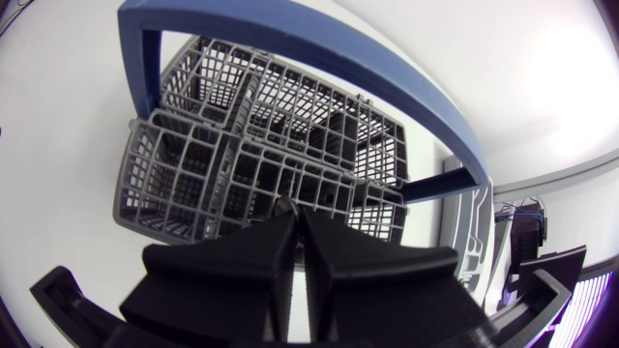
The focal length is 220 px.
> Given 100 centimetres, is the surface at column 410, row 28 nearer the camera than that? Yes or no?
yes
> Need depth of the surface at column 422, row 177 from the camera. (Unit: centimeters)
39.3
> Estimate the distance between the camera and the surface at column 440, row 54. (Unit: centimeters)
47.0
